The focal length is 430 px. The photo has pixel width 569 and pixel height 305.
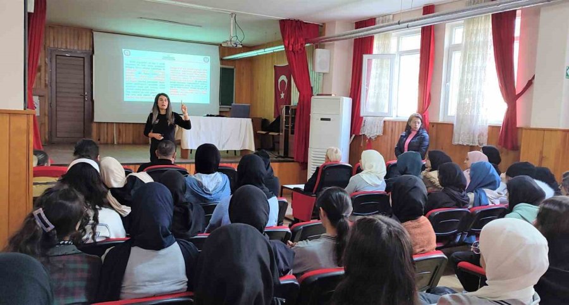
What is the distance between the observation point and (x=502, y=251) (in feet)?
4.90

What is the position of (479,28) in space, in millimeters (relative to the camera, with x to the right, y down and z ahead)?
(2641, -1673, 5809)

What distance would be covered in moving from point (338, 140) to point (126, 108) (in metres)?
5.30

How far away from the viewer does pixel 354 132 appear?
772 cm

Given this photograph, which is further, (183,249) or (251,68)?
(251,68)

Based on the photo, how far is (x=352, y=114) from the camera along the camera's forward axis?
775cm

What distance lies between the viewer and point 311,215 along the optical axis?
4.70 metres

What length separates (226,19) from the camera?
8.16m

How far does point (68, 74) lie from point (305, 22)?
18.0 ft

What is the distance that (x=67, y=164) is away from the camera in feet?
19.8

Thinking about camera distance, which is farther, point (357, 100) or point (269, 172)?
point (357, 100)

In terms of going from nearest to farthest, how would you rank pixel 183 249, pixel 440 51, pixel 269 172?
pixel 183 249
pixel 269 172
pixel 440 51

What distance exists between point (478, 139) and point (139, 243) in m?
5.18

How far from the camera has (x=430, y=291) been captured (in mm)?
2264

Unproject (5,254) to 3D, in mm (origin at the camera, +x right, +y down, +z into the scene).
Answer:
(-642, 233, 986)

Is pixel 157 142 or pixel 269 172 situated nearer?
pixel 269 172

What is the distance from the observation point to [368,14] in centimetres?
710

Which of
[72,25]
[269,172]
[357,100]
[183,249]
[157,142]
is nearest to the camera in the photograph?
[183,249]

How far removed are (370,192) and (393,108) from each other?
380 cm

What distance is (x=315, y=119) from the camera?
7.46m

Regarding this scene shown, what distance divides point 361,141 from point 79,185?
5767 mm

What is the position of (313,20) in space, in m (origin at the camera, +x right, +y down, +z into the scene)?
(0.51, -2.36, 7.68)

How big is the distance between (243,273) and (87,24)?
9174 millimetres
